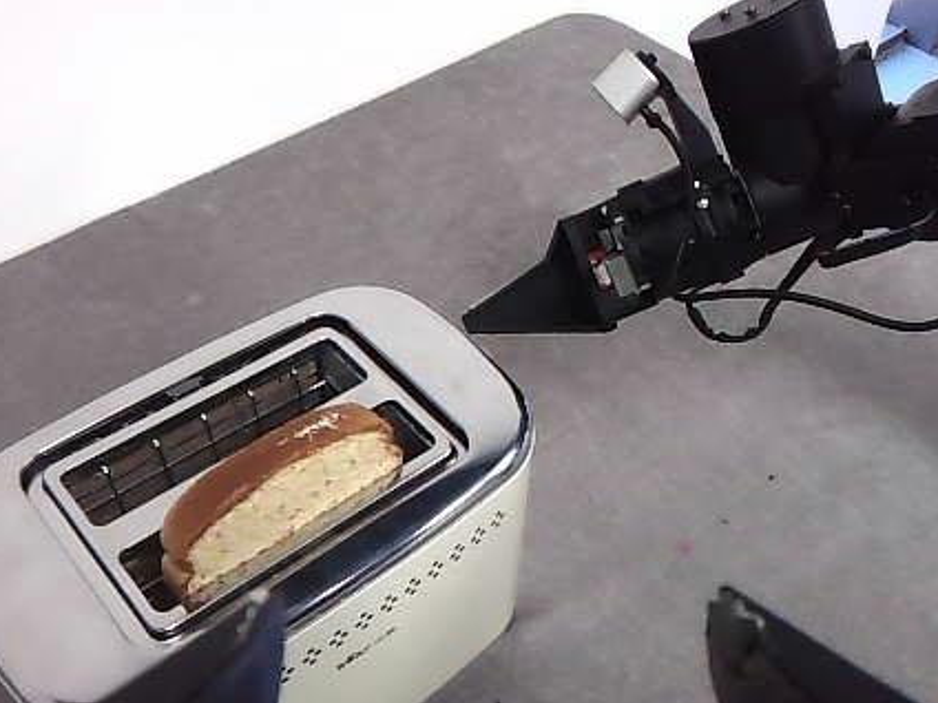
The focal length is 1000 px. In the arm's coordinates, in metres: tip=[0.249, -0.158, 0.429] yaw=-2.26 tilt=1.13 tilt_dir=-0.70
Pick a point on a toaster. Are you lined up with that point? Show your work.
Toaster: at (397, 555)
Spot straight below the gripper: below the picture
Error right in the picture ≈ -0.040 m
Error up in the picture ≈ 0.181 m
Picture right, in the arm's axes = (cos(yaw), sin(yaw)) = (cos(-2.26), sin(-2.26)) = (-0.636, -0.772)
Picture up, in the arm's axes = (-sin(yaw), cos(yaw)) = (0.772, -0.636)
Move = error right × picture right + error up × picture up = -0.040 × (-0.636, -0.772) + 0.181 × (0.772, -0.636) = (0.165, -0.084) m
New position = tip + move = (0.249, -0.158) + (0.165, -0.084) = (0.414, -0.242) m
Distance to move = √(0.165² + (-0.084)²) = 0.185 m
Lined up (within 0.02 m)? 0.185 ≥ 0.02, so no
